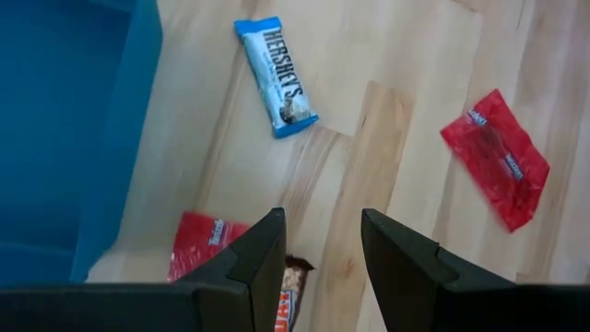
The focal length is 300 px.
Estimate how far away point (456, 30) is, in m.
0.253
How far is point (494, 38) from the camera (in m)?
0.260
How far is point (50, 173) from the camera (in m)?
0.190
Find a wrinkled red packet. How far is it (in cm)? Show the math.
Position in the image: (489, 141)
Edge pixels: (468, 111), (536, 206)
Apparent span = sqrt((536 - 468)^2 + (206 - 111)^2) = 117 px
Physical span ≈ 10.4 cm
Depth = focal length * physical span / apparent span = 300 * 10.4 / 117 = 26.7 cm
